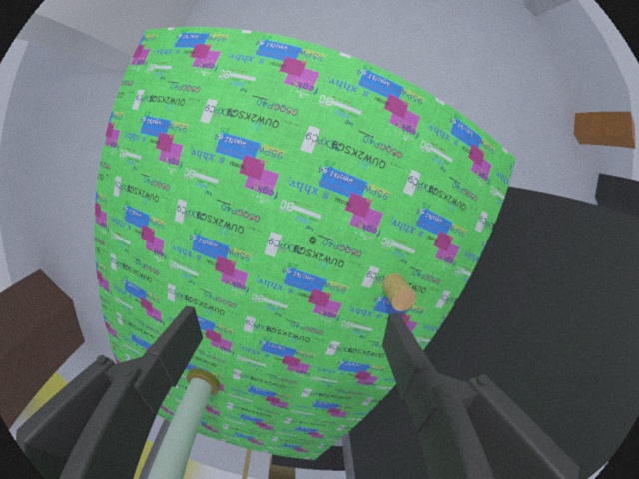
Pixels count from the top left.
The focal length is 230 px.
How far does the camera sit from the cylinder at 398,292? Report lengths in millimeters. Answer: About 319 millimeters
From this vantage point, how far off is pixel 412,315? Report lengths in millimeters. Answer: About 401 millimeters
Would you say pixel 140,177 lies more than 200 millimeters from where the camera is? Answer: Yes
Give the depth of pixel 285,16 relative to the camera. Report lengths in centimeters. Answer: About 68.9 centimeters
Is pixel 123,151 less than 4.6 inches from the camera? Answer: No
